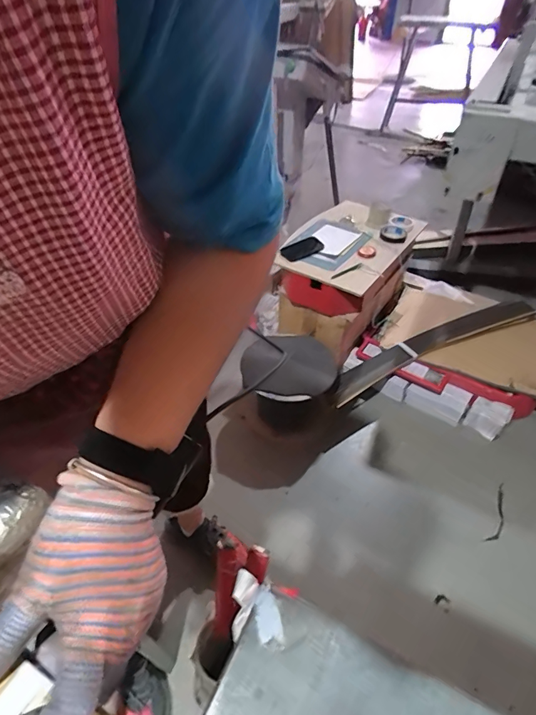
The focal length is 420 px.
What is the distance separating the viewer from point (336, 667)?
11.40 inches

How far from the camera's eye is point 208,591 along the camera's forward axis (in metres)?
1.081

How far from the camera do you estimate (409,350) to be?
1511mm

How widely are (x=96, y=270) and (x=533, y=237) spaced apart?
9.185ft

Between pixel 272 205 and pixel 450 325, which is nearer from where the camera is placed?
pixel 272 205

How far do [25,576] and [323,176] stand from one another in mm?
2009

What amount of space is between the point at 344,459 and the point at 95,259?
124.3 centimetres

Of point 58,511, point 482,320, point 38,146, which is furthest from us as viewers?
point 482,320

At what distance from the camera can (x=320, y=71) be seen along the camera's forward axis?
1.377 meters

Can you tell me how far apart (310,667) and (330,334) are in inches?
47.12

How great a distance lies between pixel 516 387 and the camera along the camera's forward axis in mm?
1449

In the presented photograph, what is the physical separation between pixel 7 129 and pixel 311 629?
1.142ft

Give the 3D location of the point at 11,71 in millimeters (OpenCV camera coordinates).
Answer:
(-89, -99, 145)

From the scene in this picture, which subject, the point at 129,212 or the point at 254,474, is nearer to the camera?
the point at 129,212

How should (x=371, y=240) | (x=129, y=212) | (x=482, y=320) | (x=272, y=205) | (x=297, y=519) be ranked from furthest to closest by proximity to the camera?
(x=482, y=320)
(x=371, y=240)
(x=297, y=519)
(x=272, y=205)
(x=129, y=212)

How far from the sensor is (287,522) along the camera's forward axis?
47.62 inches

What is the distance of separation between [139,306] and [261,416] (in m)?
1.188

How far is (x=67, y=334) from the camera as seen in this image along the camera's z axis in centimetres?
25.4

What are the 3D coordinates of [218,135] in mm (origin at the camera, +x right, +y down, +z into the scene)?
(-27, -120, 226)

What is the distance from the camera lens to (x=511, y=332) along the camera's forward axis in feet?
5.228

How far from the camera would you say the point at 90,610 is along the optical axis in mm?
228

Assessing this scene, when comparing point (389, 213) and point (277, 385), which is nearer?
point (277, 385)

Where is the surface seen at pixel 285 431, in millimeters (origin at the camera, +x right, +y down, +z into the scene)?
(58, 252, 1423)
